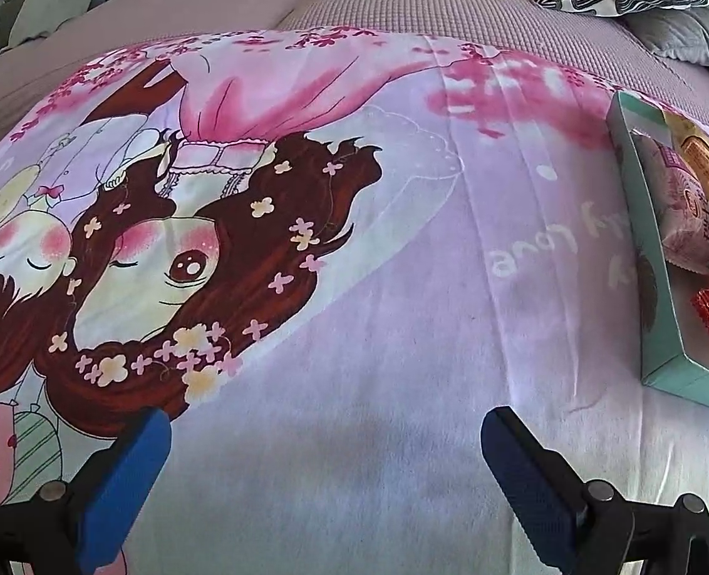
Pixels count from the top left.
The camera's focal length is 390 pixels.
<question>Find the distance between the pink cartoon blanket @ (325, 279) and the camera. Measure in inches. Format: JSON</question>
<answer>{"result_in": 6.7}</answer>
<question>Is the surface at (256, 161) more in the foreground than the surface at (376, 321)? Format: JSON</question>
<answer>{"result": false}</answer>
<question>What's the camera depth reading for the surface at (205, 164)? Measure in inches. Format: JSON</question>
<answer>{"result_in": 8.5}</answer>
